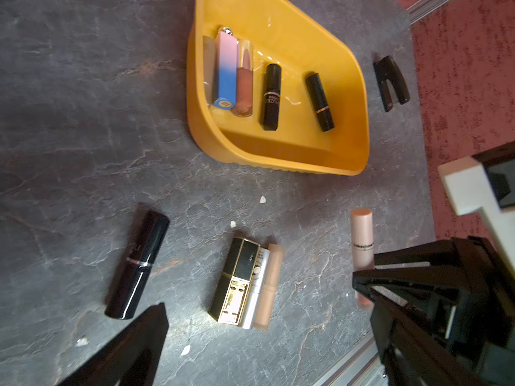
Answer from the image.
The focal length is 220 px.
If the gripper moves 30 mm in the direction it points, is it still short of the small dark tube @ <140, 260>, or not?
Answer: yes
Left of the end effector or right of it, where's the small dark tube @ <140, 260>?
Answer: left
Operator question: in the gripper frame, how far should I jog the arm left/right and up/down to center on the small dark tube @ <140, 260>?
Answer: left: 101 mm / down: 33 mm
